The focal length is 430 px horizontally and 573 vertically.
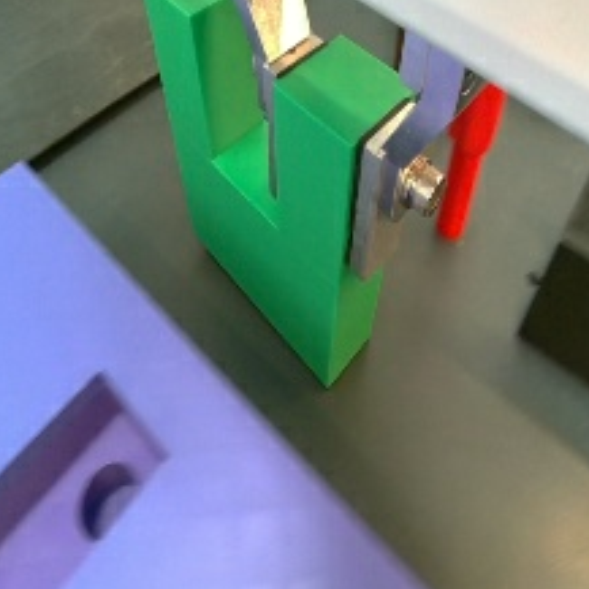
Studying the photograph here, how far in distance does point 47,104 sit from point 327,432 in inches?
9.34

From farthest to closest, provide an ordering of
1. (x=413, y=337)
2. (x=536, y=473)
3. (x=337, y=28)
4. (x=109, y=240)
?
(x=337, y=28) > (x=109, y=240) > (x=413, y=337) > (x=536, y=473)

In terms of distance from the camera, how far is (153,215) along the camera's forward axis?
0.249 meters

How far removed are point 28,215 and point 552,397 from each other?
227mm

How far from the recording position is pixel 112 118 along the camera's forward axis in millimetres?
300

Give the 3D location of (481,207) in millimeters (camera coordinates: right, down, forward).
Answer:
(108, -38, 242)

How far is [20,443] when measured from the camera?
12.3 centimetres

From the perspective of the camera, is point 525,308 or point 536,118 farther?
point 536,118

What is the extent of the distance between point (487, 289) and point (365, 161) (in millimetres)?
128

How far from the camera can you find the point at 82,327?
14.3 cm

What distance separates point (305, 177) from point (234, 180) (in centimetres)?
4.8

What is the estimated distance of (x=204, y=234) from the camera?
225 mm

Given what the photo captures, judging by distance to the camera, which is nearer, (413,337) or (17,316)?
(17,316)

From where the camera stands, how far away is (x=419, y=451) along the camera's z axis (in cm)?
17.3

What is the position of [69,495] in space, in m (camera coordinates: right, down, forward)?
(-0.072, 0.048, 0.136)

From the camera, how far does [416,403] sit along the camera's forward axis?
0.602ft

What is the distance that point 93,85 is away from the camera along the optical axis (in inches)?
11.36

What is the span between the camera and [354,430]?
179 millimetres

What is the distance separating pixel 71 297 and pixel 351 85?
10.8 cm

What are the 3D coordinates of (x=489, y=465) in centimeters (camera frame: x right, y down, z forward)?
(7.9, 5.2, 16.9)

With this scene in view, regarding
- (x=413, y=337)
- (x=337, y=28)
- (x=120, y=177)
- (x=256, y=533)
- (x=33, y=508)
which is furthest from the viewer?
(x=337, y=28)

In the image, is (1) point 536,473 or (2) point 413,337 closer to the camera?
(1) point 536,473

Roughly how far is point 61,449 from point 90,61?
227 mm
